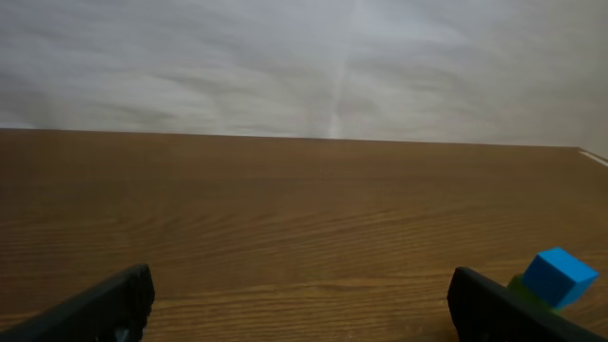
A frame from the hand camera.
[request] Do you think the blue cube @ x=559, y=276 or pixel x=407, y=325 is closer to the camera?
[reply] The blue cube @ x=559, y=276.
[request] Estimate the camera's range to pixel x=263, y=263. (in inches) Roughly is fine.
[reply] 14 inches.
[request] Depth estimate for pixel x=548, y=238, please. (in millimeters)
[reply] 463 millimeters.
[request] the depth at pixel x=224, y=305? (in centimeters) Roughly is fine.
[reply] 29 centimeters.
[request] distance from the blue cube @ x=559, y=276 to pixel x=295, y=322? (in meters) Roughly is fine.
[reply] 0.21 meters.
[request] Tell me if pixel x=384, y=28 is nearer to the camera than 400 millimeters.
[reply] No.
